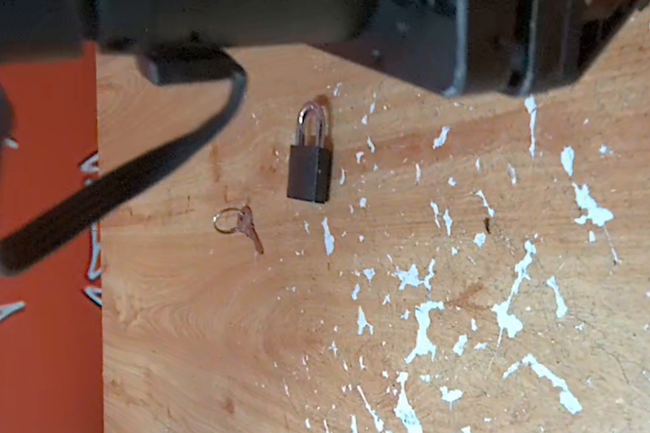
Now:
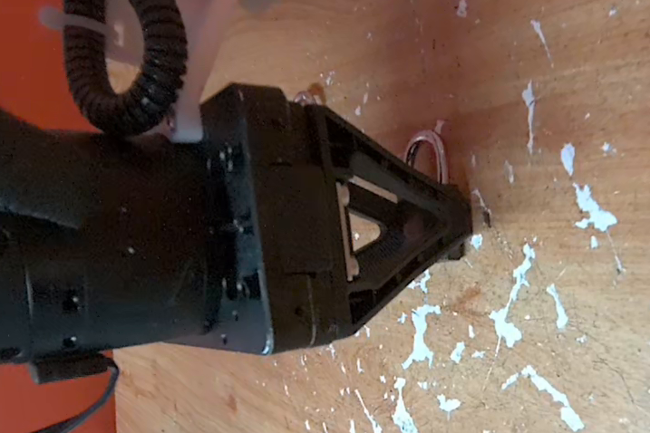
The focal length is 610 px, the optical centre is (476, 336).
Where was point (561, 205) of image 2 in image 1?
[561, 203]
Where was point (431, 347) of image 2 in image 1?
[434, 341]
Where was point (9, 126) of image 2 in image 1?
moved
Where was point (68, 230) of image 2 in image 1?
moved
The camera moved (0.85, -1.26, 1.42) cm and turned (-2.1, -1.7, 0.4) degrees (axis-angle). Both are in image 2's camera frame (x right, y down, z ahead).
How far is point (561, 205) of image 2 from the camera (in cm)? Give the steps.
Same point in image 1: (561, 203)
Lens distortion: small, but non-square pixels can throw off triangulation
Depth: about 21.0 cm
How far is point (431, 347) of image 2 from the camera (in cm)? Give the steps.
Same point in image 1: (434, 341)
Lens distortion: small
With the camera's turn undone = (434, 341) rotated by (2.1, 1.7, -0.4) degrees = (452, 319)
Shift in y = 319 - 347 = -28 px
Pixels from centre = 319 - 336 = -17 px
Depth = (focal length * move down - pixels from centre * move ahead) / shift = (610 * (-1.26) - (-17) * 1.42) / (-28) = (-768.6 - (-24.14)) / (-28) = -744.46 / (-28) = 26.6 cm
